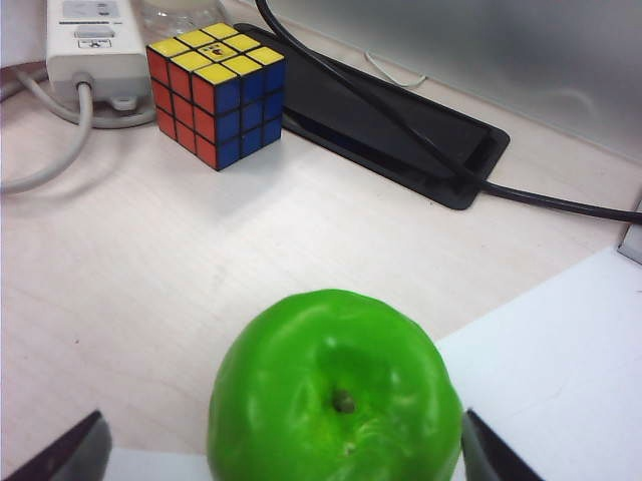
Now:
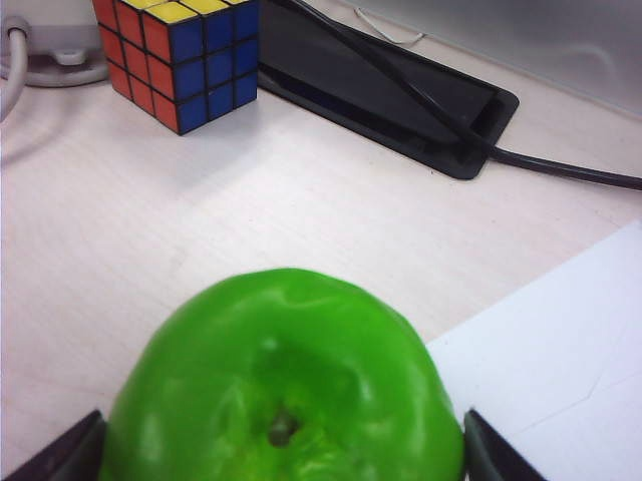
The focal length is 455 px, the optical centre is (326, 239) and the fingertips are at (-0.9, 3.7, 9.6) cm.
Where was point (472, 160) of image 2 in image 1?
[466, 193]
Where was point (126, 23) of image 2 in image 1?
[177, 80]
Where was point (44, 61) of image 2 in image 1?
[102, 106]
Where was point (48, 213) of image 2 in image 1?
[112, 238]
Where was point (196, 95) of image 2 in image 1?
[232, 138]
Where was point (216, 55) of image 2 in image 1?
[250, 106]
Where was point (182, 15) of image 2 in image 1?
[224, 76]
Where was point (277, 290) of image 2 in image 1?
[325, 306]
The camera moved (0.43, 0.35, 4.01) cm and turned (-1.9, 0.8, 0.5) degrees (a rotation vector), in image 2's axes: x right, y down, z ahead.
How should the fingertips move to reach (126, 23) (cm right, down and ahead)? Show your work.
Match in image 1: (177, 80)
Lens distortion: small
Corrected for the turn = (177, 80) rotated by (1.9, -0.8, -0.5) degrees = (167, 63)
Shift in x = 167 - 126 = 41 px
Pixels from centre = 167 - 326 = -159 px
Depth = (focal length * move right - pixels from centre * move ahead) / shift = (455 * 0.43 - (-159) * 4.01) / 41 = (195.65 - (-637.59)) / 41 = 833.24 / 41 = 20.3 cm
Right of the camera = (x - centre x) * depth / focal length = (126 - 326) * 20.3 / 455 = -8.9 cm
Down from the camera = (y - centre y) * depth / focal length = (23 - 239) * 20.3 / 455 = -9.6 cm
Offset = (right, down, depth) - fingertips = (-8.9, -9.6, 20.3) - (-0.9, 3.7, 9.6) = (-8.0, -13.3, 10.7) cm
Between the fingers? no
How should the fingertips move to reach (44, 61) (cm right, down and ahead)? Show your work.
Match in image 1: (102, 106)
Lens distortion: small
Corrected for the turn = (102, 106) rotated by (1.9, -0.8, -0.5) degrees = (90, 90)
Shift in x = 90 - 44 = 46 px
Pixels from centre = 90 - 326 = -236 px
Depth = (focal length * move right - pixels from centre * move ahead) / shift = (455 * 0.43 - (-236) * 4.01) / 46 = (195.65 - (-946.36)) / 46 = 1142.01 / 46 = 24.8 cm
Right of the camera = (x - centre x) * depth / focal length = (44 - 326) * 24.8 / 455 = -15.4 cm
Down from the camera = (y - centre y) * depth / focal length = (61 - 239) * 24.8 / 455 = -9.7 cm
Offset = (right, down, depth) - fingertips = (-15.4, -9.7, 24.8) - (-0.9, 3.7, 9.6) = (-14.5, -13.4, 15.2) cm
Between the fingers? no
